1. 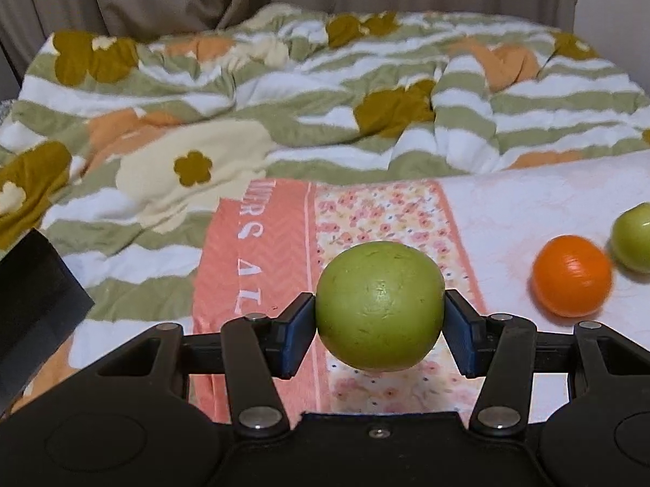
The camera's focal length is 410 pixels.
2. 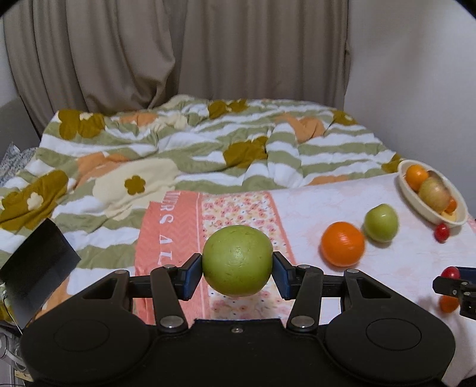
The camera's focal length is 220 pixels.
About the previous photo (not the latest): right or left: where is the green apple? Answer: right
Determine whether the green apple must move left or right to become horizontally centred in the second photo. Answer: left
